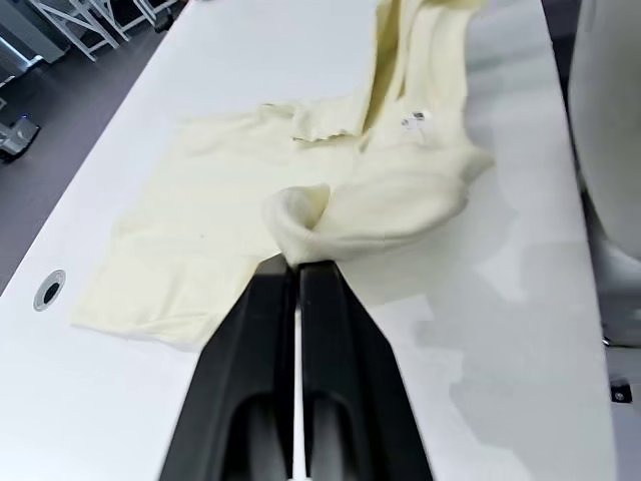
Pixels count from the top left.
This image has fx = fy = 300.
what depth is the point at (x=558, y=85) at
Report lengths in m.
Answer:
~0.239 m.
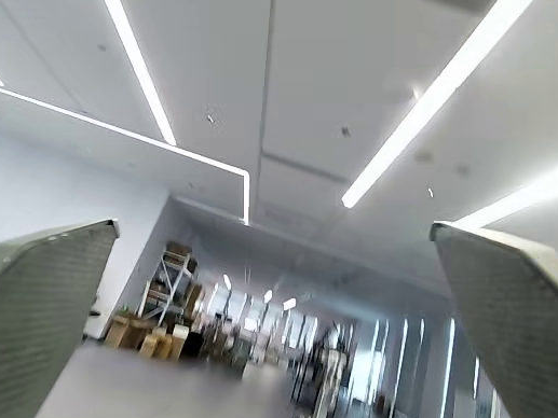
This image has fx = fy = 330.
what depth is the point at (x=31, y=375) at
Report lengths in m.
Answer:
~0.061 m.
